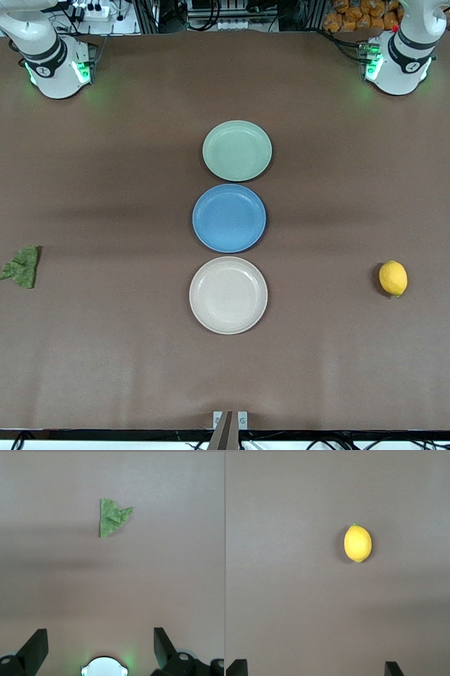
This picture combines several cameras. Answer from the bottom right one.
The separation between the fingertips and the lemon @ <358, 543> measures 0.422 m.
